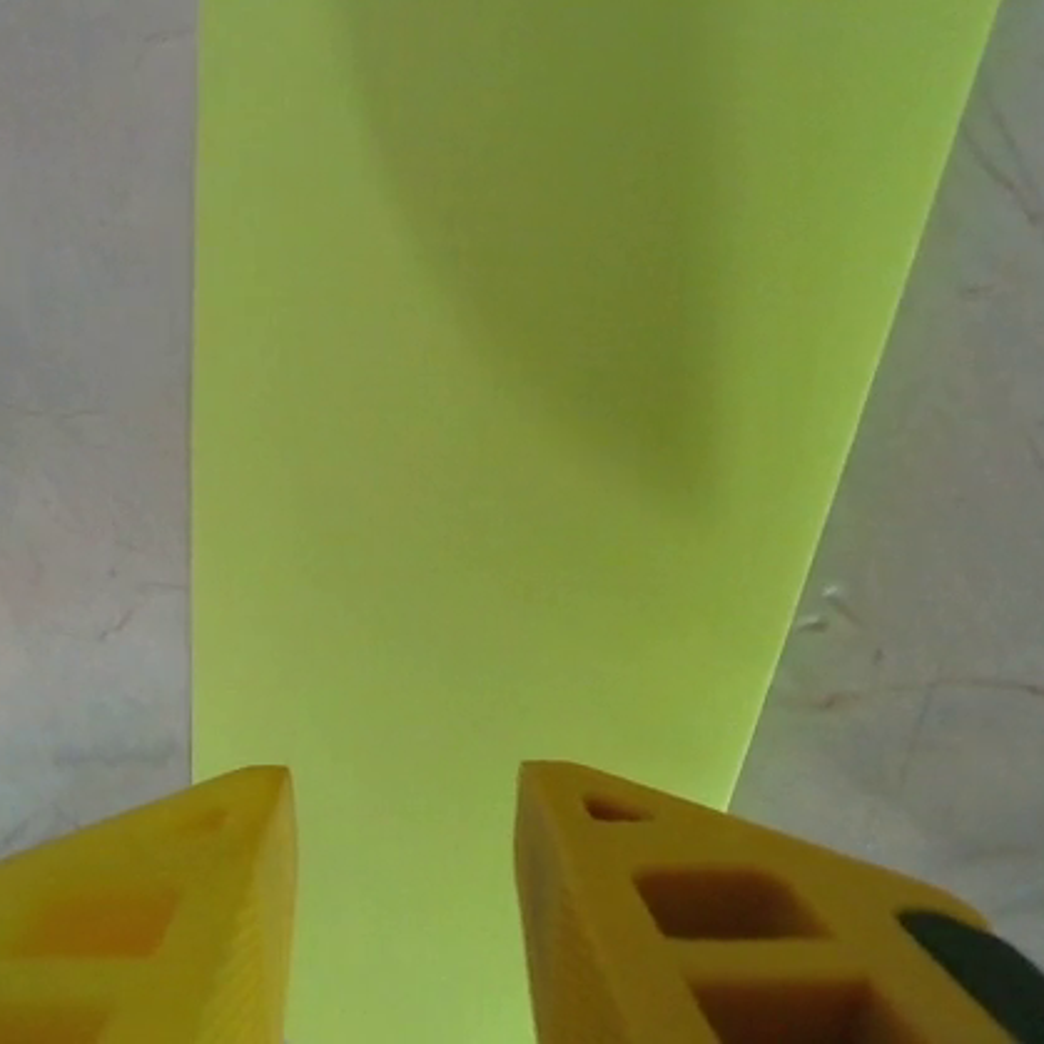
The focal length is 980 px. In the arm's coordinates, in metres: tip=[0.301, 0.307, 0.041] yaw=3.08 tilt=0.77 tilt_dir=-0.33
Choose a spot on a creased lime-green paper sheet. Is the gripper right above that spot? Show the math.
Creased lime-green paper sheet: at (579, 133)
Going straight down, the gripper lands at: (579, 696)
Offset right in the image ~ -0.001 m
Offset up in the image ~ 0.062 m
Image right, in the arm's axes = (cos(yaw), sin(yaw)) = (cos(3.08), sin(3.08)) = (-0.998, 0.062)
Image up, in the arm's axes = (-sin(yaw), cos(yaw)) = (-0.062, -0.998)
Move = offset right * image right + offset up * image up = -0.001 * (-0.998, 0.062) + 0.062 * (-0.062, -0.998) = (-0.003, -0.062) m
New position = tip + move = (0.301, 0.307) + (-0.003, -0.062) = (0.298, 0.245) m
Length of the move = sqrt((-0.003)**2 + (-0.062)**2) = 0.062 m
Lined up (within 0.02 m)? 0.062 >= 0.02, so no
